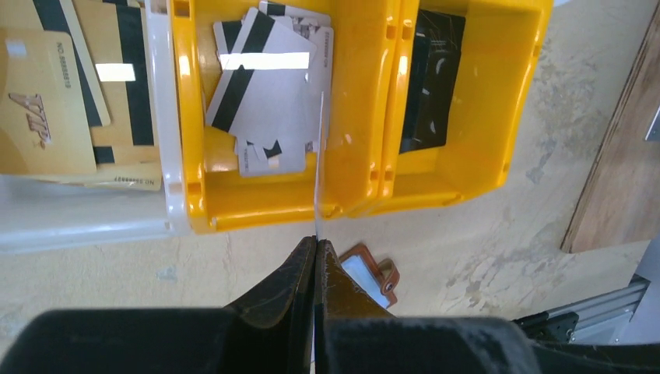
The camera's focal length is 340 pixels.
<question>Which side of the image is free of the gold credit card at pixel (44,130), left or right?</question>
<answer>Right.</answer>
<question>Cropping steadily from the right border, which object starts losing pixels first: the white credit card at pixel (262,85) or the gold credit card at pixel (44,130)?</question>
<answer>The white credit card.</answer>
